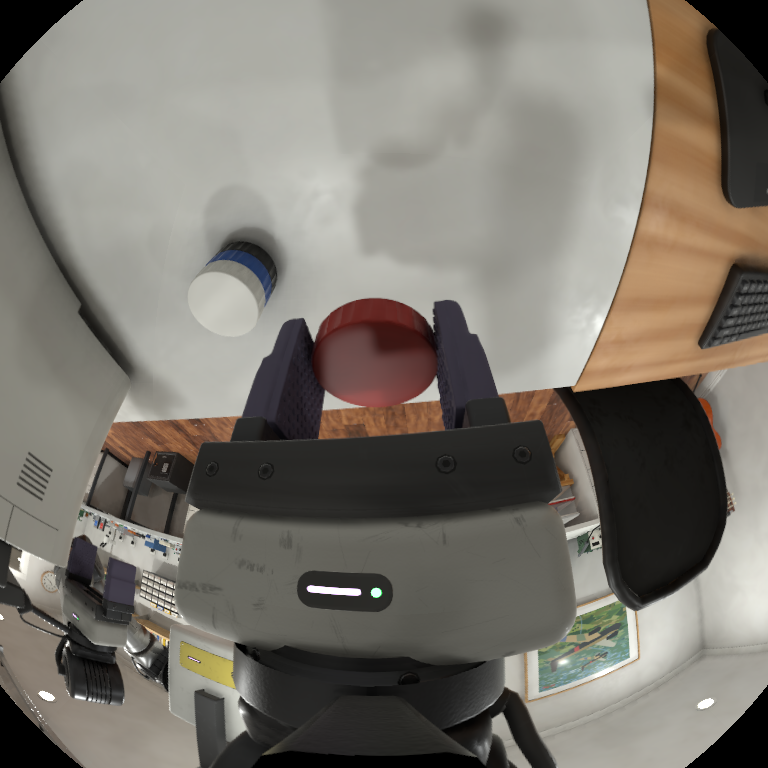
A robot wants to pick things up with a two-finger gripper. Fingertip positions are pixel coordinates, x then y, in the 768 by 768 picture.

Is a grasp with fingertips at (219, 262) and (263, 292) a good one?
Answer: No

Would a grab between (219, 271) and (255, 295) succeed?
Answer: No

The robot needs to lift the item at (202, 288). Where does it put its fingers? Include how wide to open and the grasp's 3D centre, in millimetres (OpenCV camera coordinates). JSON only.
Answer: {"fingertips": [[199, 254], [277, 309]], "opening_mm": 74, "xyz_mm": [-105, -74, 185]}

